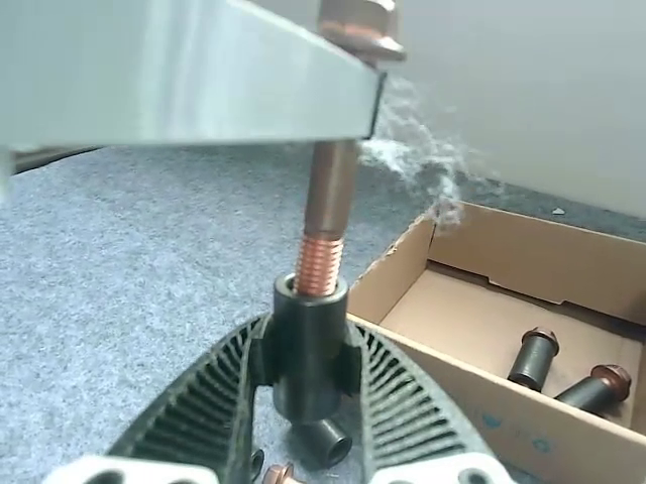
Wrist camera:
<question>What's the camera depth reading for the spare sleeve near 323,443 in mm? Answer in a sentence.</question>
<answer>From the lens, the spare sleeve near 323,443 is about 221 mm away.</answer>
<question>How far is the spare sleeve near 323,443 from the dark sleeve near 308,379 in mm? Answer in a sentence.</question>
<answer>The segment joining the spare sleeve near 323,443 and the dark sleeve near 308,379 has a length of 128 mm.</answer>
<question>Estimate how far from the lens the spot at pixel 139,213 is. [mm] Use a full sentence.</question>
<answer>The distance between the camera and the spot at pixel 139,213 comes out to 467 mm.</answer>
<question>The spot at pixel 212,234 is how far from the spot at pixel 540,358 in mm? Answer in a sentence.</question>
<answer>From the spot at pixel 540,358 to the spot at pixel 212,234 it is 293 mm.</answer>
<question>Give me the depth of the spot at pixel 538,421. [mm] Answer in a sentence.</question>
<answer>The range from the camera to the spot at pixel 538,421 is 198 mm.</answer>
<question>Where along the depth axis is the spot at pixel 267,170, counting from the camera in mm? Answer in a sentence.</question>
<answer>The image puts the spot at pixel 267,170 at a depth of 546 mm.</answer>
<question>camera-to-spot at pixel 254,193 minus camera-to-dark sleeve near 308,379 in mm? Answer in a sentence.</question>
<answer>Seen from the camera, the spot at pixel 254,193 lies further off than the dark sleeve near 308,379 by about 384 mm.</answer>
